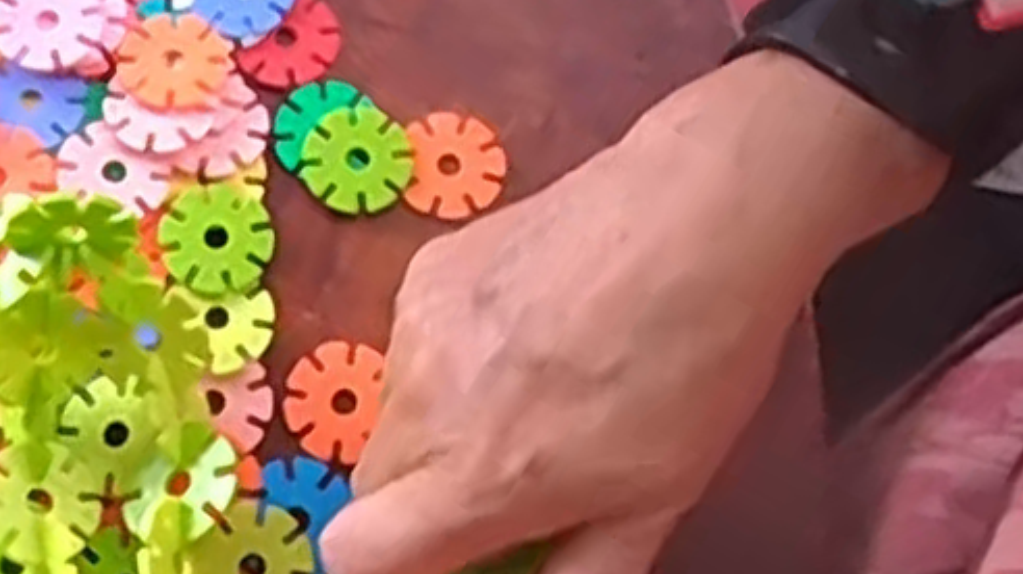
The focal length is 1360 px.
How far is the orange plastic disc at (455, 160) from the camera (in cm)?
39.5
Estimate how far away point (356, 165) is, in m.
0.392
